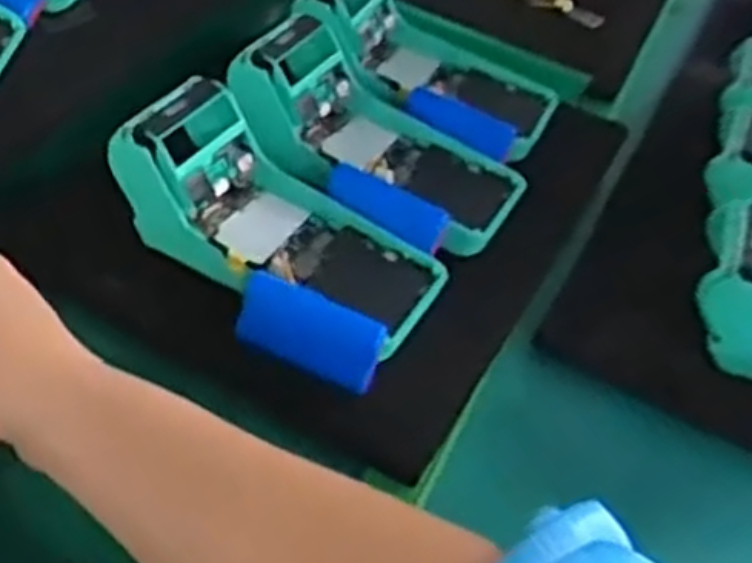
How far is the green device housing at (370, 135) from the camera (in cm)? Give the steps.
Opposite edges: (239, 52), (487, 245)
Physical span ≈ 17.6 cm
Span in pixels = √((487 − 239)² + (245 − 52)²) = 314 px
Focal length ≈ 1050 px
Distance = focal length × physical span / span in pixels = 1050 × 17.6 / 314 = 58.9 cm
